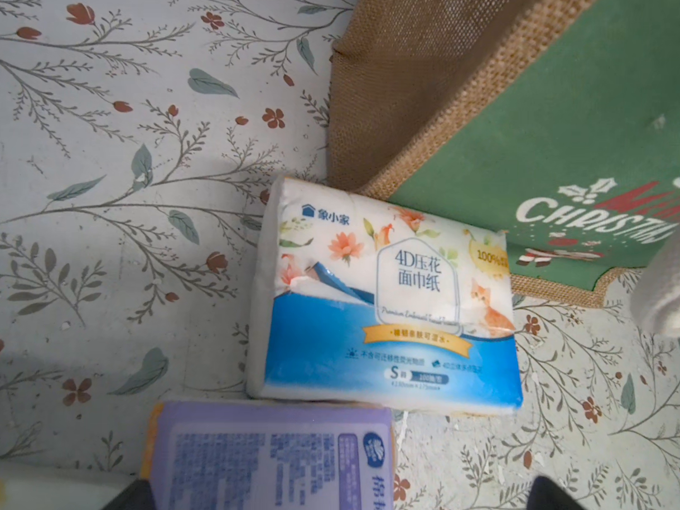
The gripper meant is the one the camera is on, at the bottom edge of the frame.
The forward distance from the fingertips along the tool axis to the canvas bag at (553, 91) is 74 millimetres.
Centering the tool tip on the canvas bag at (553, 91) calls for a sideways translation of 70 millimetres to the right.
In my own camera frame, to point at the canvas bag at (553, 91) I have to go up.
